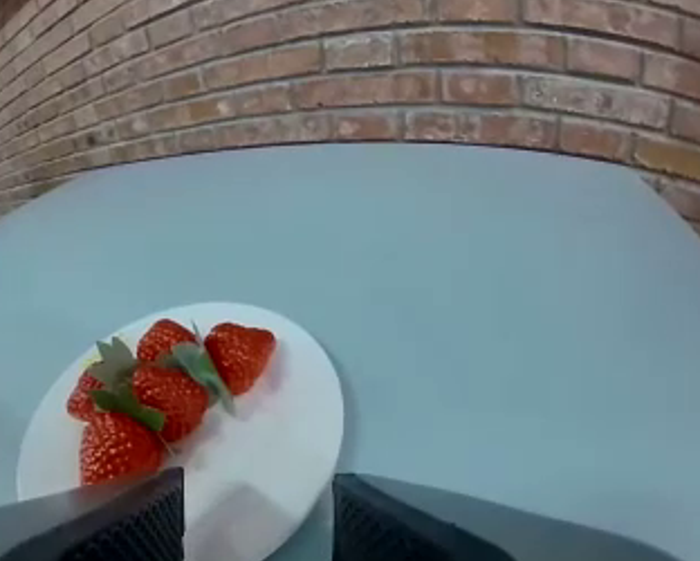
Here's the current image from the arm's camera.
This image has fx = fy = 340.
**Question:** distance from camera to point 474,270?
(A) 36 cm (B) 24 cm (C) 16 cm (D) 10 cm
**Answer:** (B) 24 cm

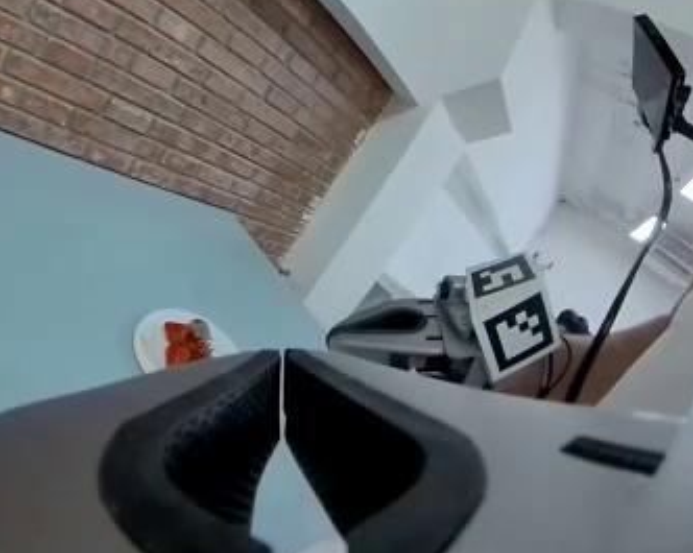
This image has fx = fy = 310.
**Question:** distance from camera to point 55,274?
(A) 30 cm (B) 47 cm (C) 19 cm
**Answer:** (A) 30 cm

